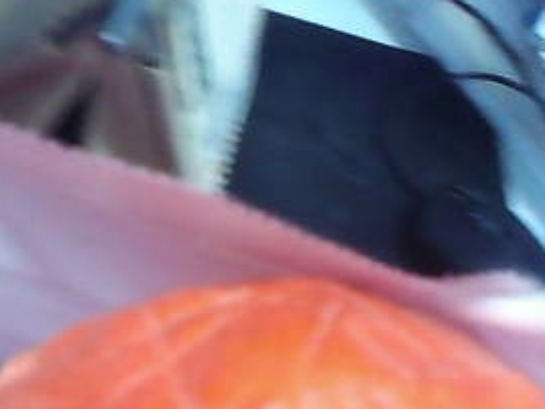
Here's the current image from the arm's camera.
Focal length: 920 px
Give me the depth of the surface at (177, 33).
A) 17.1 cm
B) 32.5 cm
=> B
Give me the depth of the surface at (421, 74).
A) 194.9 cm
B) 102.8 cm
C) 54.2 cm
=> C
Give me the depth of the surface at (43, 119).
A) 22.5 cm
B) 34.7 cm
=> B
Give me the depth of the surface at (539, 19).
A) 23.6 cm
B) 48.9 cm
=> B
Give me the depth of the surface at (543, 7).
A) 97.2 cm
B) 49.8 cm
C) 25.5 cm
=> B
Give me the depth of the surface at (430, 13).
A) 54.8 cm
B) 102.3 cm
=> A
